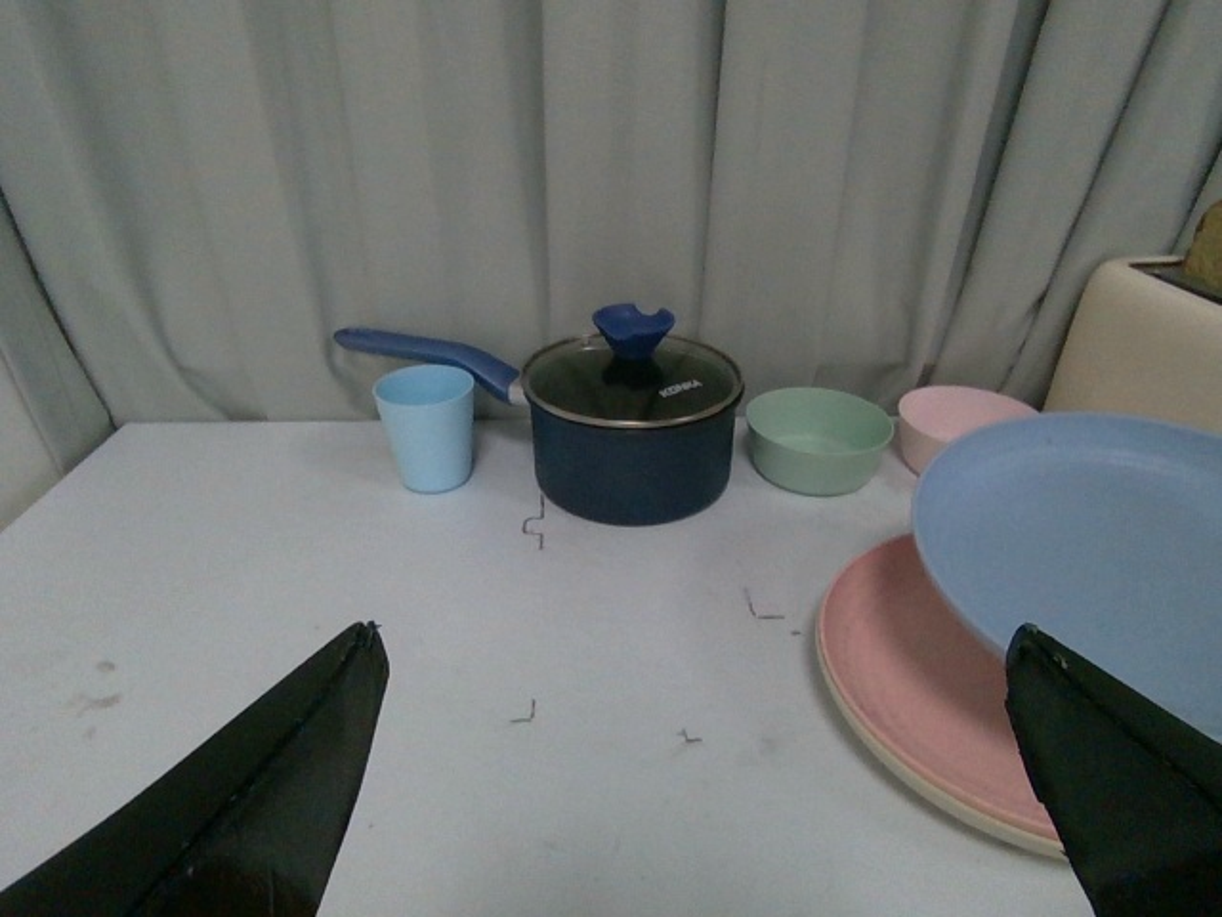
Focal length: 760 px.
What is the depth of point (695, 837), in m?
0.354
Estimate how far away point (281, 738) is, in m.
0.076
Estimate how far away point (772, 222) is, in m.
0.596
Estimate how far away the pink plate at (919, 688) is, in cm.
40.0
